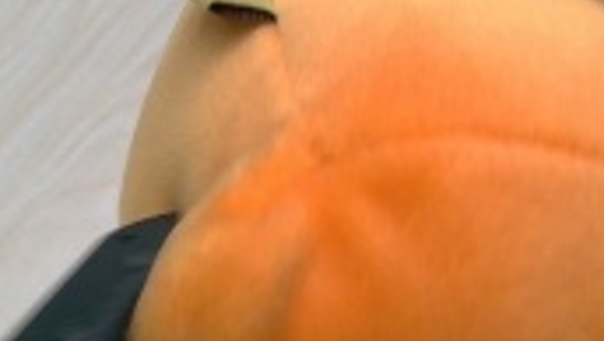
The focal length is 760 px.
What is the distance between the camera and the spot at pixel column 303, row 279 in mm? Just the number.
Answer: 71
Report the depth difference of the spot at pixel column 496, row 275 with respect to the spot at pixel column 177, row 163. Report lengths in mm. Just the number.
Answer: -20
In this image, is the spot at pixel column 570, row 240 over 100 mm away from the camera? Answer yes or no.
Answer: No.
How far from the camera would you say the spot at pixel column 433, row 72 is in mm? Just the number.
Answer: 75
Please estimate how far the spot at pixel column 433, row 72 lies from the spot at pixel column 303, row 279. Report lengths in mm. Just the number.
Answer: 24
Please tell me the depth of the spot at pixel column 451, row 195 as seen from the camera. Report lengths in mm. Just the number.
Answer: 70
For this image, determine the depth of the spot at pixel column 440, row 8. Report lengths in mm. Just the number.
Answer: 79
